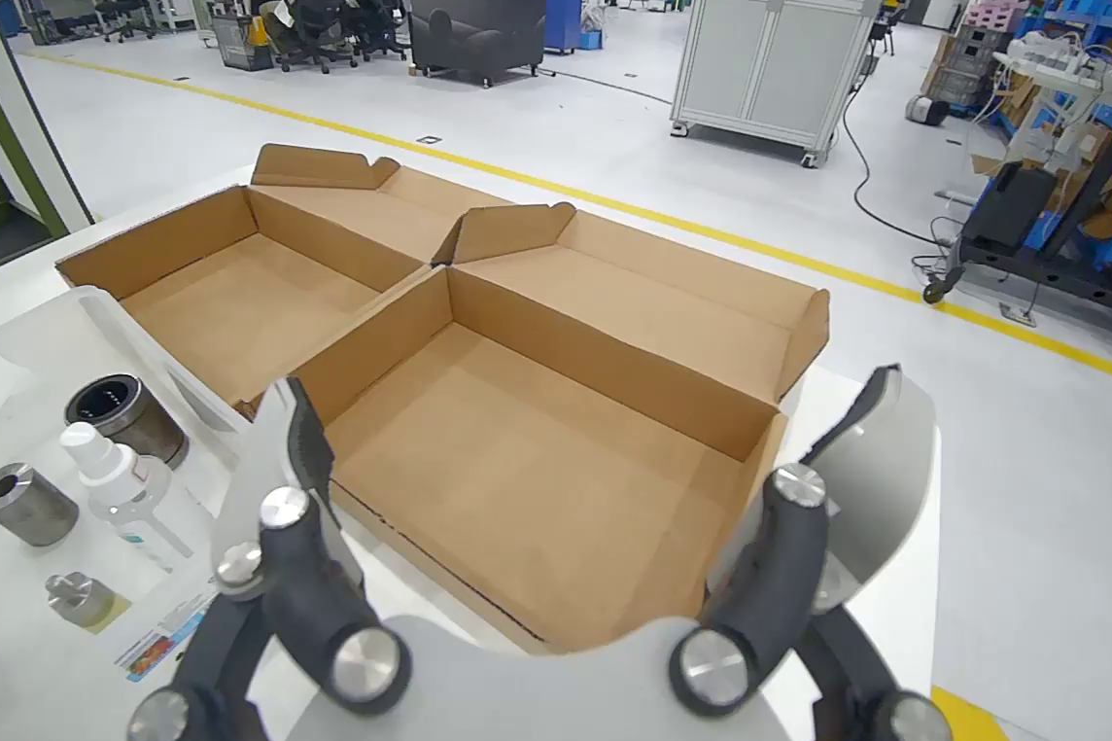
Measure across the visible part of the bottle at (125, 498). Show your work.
Real span ≈ 3.9 cm
Opposite edges: (107, 520), (159, 459)
Span in the image = √((159 − 107)² + (520 − 459)²) = 80 px
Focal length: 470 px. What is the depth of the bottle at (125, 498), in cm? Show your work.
Distance from the camera = focal length × real span ÷ span in the image = 470 × 3.9 ÷ 80 = 22.9 cm
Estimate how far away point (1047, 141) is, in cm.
194.3
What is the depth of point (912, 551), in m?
0.33
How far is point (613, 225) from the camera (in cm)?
61.2
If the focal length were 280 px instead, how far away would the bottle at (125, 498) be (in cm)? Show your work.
Distance from the camera = focal length × real span ÷ span in the image = 280 × 3.9 ÷ 80 = 13.7 cm
